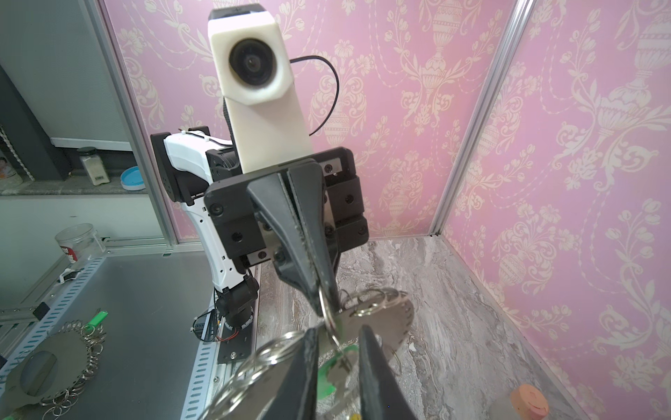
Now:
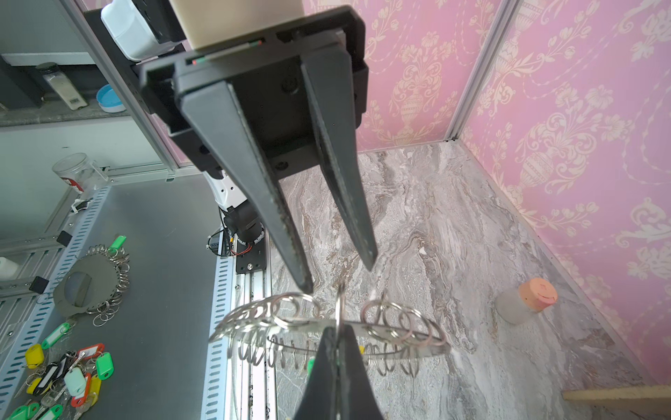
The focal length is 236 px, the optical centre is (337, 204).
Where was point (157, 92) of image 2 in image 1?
moved
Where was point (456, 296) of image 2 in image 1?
[449, 403]
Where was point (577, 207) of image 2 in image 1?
[553, 309]
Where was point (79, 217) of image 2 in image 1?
[63, 288]
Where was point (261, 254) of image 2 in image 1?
[247, 342]
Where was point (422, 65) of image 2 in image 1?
[406, 173]
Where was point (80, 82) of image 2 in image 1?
[109, 163]
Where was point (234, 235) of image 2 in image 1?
[221, 318]
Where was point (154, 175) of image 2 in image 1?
[151, 249]
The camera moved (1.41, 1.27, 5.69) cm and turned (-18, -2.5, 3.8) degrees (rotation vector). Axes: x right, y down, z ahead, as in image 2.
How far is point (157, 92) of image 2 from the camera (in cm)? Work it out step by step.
Match in image 1: it moved, so can't triangulate
Depth by eye ≈ 10.0 cm
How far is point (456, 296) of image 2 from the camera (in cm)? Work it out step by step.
Match in image 1: (449, 403)
Lens distortion: small, but non-square pixels can throw off triangulation
Depth by eye ≈ 54.9 cm
